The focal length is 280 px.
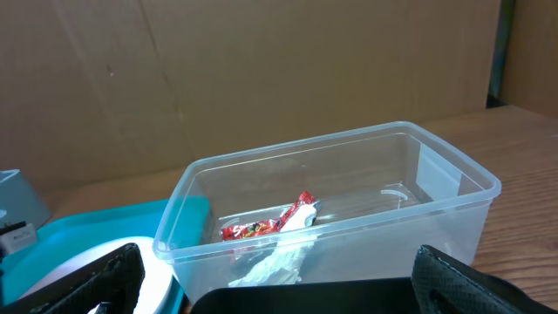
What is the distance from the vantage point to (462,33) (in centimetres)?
54.9

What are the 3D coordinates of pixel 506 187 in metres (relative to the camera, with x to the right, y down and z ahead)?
(0.308, 0.042, 0.375)

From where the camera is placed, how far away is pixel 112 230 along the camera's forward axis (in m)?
0.450

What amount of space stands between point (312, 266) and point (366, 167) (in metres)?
0.204

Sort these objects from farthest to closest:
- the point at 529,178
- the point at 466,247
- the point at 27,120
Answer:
the point at 27,120
the point at 529,178
the point at 466,247

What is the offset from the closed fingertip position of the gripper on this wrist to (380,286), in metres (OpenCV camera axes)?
(0.089, 0.076, 0.144)

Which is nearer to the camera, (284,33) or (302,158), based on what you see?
(302,158)

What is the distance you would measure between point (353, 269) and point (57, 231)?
0.488 meters

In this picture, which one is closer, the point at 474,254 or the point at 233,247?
the point at 233,247

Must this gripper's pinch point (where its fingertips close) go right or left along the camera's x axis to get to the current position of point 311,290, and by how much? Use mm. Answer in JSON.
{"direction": "right", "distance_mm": 31}

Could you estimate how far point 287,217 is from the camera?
34.9 cm

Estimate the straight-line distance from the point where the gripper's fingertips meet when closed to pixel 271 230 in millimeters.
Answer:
259

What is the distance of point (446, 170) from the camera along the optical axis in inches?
12.21

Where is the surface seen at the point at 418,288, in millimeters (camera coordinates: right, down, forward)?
(46, 43, 91)

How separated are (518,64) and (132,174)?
852 millimetres

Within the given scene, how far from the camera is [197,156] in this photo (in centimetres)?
63.0

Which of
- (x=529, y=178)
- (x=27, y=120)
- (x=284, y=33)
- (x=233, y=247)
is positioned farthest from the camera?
(x=27, y=120)

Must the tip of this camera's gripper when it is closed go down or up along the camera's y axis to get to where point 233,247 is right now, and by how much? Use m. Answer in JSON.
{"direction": "down", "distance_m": 0.041}

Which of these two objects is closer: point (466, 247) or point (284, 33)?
point (466, 247)

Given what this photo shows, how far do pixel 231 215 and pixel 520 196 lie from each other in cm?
38.6

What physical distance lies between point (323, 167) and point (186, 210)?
0.196m

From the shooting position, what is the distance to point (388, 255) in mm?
256

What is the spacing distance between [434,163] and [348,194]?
0.132 meters

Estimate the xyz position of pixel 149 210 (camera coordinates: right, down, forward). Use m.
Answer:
(-0.213, 0.092, 0.474)

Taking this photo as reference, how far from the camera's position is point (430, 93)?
23.54 inches

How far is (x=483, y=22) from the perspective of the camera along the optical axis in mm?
542

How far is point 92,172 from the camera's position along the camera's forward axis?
2.076ft
